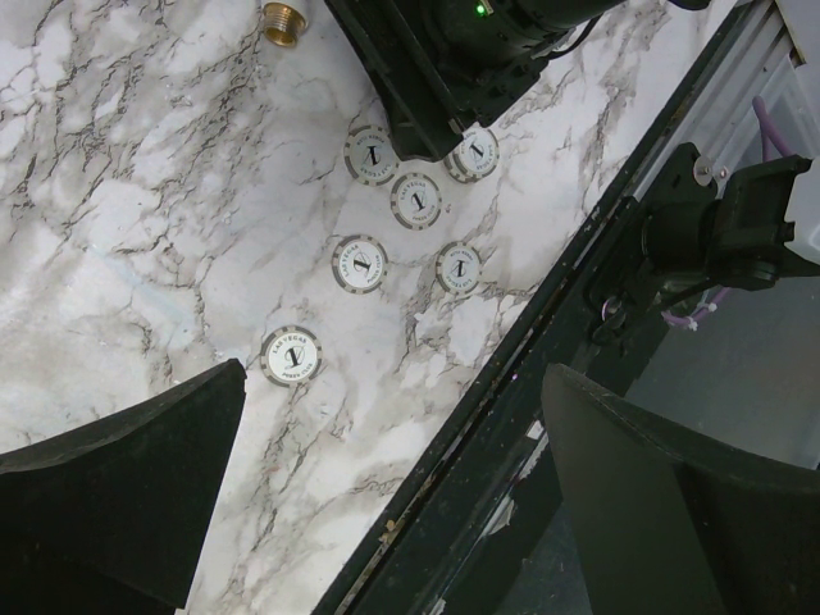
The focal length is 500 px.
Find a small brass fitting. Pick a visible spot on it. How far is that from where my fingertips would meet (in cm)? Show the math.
Where the fingertips would meet: at (391, 376), depth ≈ 14.9 cm
Small brass fitting: at (283, 22), depth ≈ 28.6 cm
Forward = object depth - fingertip depth = 28.6 - 14.9 = 13.7 cm
Right of the fingertips ≈ -6.8 cm
Down from the fingertips ≈ -18.6 cm
Total distance = √(forward² + right² + down²) = √(13.7² + (-6.8)² + (-18.6)²) = 24.1 cm
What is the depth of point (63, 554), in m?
0.073
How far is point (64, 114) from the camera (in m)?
0.260
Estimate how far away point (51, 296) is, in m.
0.265
